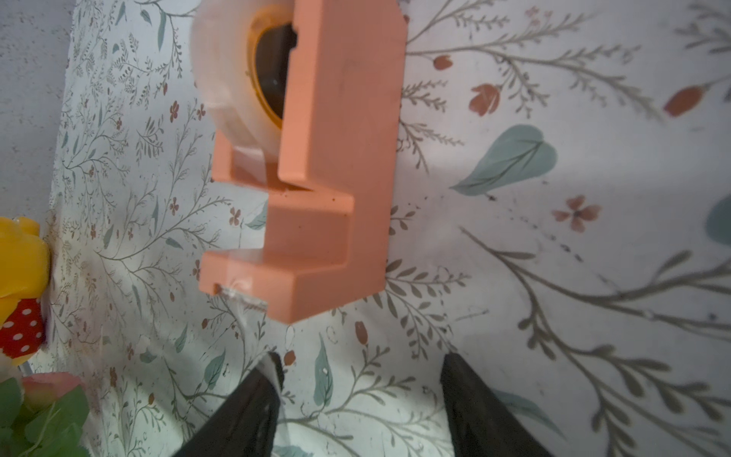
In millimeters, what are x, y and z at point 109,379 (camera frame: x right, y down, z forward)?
(-257, 146, 257)

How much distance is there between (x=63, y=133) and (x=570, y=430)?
0.662 meters

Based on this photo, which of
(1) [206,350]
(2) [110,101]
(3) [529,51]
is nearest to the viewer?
(3) [529,51]

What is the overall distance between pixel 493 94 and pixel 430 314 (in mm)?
84

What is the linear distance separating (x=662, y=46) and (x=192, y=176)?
10.17 inches

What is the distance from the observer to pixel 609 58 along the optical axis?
8.1cm

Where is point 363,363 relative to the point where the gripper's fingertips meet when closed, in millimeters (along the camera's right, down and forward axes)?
(-1, 9, 22)

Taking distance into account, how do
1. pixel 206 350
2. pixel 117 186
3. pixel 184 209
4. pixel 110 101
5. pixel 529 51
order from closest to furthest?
pixel 529 51 < pixel 206 350 < pixel 184 209 < pixel 117 186 < pixel 110 101

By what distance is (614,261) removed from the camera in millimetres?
77

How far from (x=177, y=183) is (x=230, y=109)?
0.188 metres

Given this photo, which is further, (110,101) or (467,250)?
(110,101)

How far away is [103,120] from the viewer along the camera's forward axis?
317mm

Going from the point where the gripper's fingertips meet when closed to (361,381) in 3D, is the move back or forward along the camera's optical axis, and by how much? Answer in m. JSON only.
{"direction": "forward", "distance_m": 0.022}

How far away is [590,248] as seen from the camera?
0.080 meters

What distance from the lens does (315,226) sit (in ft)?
0.307

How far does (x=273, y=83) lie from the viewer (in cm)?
7.1

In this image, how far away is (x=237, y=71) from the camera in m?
0.066

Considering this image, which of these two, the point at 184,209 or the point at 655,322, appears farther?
the point at 184,209

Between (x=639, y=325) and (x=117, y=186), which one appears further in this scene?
(x=117, y=186)

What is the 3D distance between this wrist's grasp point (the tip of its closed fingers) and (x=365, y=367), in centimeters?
2.4

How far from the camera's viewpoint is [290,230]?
100mm

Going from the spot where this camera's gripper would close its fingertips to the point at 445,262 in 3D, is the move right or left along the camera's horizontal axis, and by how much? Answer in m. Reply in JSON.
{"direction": "right", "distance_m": 0.032}

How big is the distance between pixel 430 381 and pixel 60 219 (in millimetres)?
559

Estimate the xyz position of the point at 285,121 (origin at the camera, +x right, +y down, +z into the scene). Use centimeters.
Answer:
(-2.1, -2.6, 7.0)

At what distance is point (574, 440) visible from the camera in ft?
0.260

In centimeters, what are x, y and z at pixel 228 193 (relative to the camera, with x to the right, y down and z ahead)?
(-9.4, -2.0, 17.7)
